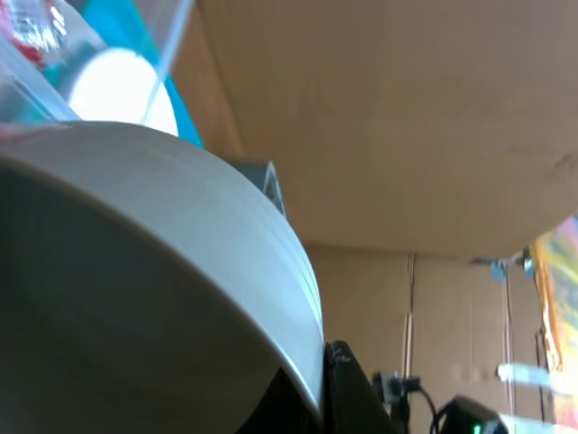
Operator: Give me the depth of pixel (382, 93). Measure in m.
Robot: Close to 0.624 m.
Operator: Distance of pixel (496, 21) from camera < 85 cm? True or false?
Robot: true
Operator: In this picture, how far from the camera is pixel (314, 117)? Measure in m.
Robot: I'd estimate 0.707 m.
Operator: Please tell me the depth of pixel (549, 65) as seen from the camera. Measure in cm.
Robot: I'd say 51.6 cm.
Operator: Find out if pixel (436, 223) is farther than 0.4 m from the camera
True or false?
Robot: true
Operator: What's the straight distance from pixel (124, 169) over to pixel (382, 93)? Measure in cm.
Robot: It comes to 61.5 cm.
